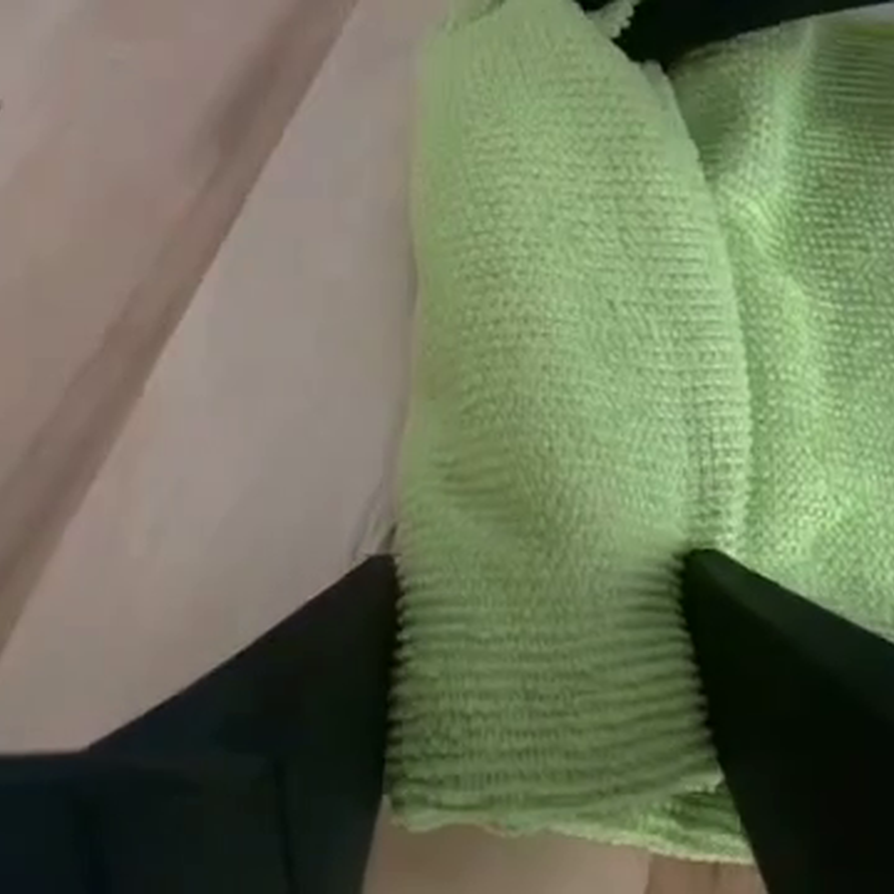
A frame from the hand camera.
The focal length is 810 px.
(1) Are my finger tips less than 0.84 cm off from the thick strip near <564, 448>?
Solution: No.
